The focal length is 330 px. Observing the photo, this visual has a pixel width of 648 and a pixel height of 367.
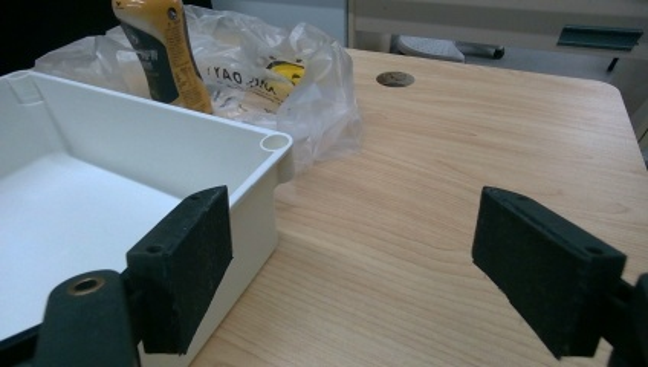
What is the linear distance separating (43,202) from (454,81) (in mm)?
451

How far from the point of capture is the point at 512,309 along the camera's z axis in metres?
0.194

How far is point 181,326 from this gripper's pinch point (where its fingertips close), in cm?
6.3

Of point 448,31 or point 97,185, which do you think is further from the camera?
point 448,31

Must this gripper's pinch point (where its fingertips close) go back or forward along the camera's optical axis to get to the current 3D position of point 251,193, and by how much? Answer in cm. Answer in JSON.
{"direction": "forward", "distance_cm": 6.1}

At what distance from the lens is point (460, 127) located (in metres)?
0.340

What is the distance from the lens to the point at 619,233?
0.755 ft

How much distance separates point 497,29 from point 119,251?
141.5 centimetres

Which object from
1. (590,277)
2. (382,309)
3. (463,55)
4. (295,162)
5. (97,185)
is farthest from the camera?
(463,55)

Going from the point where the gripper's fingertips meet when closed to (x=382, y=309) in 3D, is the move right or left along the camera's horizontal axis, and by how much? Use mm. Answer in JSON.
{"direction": "right", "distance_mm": 27}

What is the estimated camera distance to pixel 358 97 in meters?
0.398

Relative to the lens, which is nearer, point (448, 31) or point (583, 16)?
point (583, 16)

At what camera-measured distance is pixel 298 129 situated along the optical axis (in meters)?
0.248

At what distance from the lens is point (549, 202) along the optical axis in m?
0.256

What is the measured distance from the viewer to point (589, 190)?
0.862 feet

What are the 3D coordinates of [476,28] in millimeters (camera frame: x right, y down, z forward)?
(582, -590, 1259)

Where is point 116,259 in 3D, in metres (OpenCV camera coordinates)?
(-0.145, 0.054, 0.232)

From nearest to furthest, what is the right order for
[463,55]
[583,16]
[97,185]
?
[97,185], [583,16], [463,55]

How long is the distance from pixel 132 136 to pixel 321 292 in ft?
0.635

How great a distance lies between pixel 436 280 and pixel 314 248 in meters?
0.083

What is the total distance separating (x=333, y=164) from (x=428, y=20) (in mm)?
1265

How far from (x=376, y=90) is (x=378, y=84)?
0.66 inches

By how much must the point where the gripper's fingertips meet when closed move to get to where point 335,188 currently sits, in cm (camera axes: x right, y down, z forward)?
(0.1, -0.2, 16.9)

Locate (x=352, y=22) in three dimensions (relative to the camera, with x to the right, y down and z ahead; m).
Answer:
(0.126, -0.703, 1.447)

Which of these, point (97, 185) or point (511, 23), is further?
point (511, 23)

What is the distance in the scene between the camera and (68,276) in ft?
0.731

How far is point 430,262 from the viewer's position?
8.71 inches
